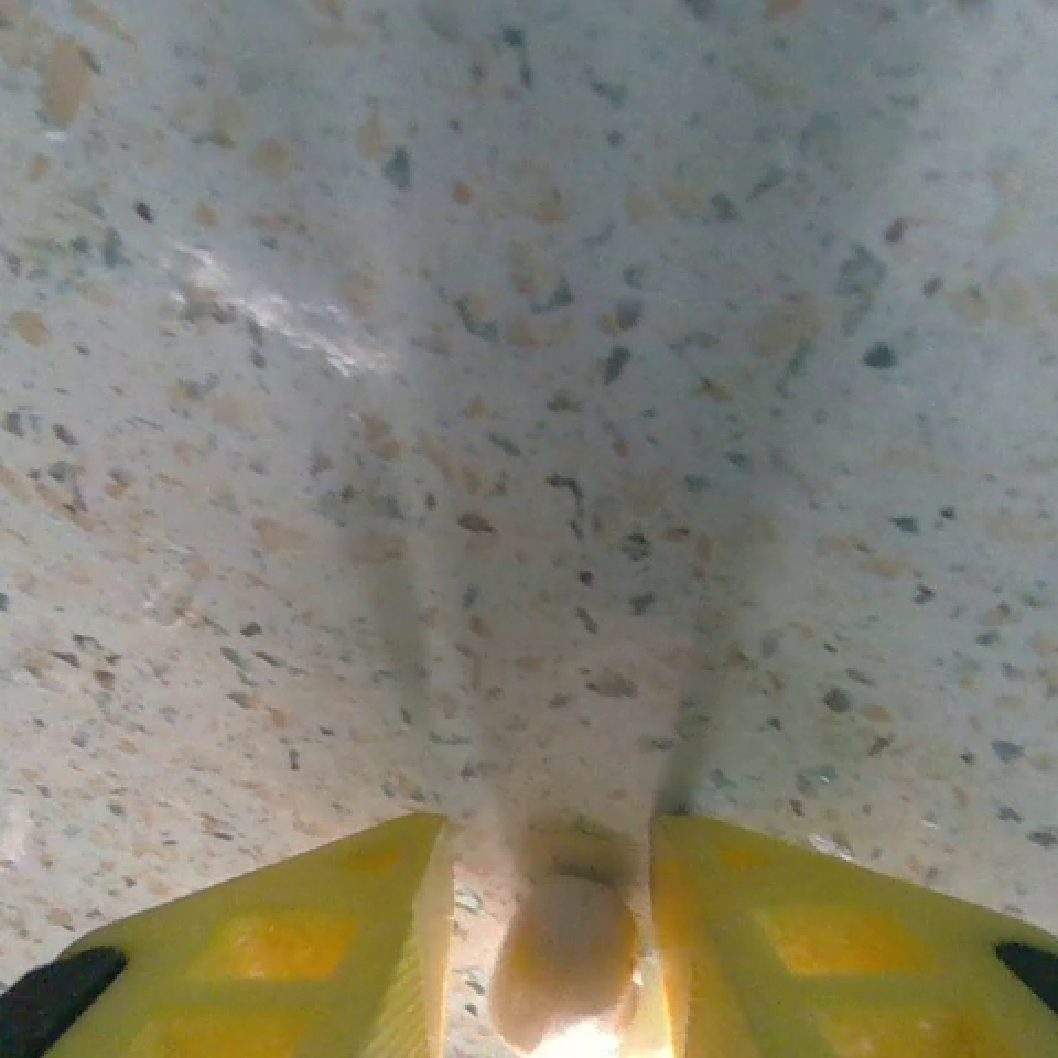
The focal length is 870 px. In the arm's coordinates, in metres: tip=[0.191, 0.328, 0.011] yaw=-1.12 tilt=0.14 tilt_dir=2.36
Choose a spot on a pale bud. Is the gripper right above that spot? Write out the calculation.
Pale bud: at (565, 959)
Where the gripper would land: (553, 858)
Error right in the picture ~ 0.002 m
Error up in the picture ~ -0.007 m
Picture right, in the arm's axes = (cos(yaw), sin(yaw)) = (cos(-1.12), sin(-1.12)) = (0.436, -0.900)
Picture up, in the arm's axes = (-sin(yaw), cos(yaw)) = (0.900, 0.436)
Move = error right * picture right + error up * picture up = 0.002 * (0.436, -0.900) + (-0.007) * (0.900, 0.436) = (-0.005, -0.005) m
New position = tip + move = (0.191, 0.328) + (-0.005, -0.005) = (0.186, 0.323) m
Distance to move = sqrt((-0.005)**2 + (-0.005)**2) = 0.007 m
Lined up (within 0.02 m)? 0.007 < 0.02, so yes
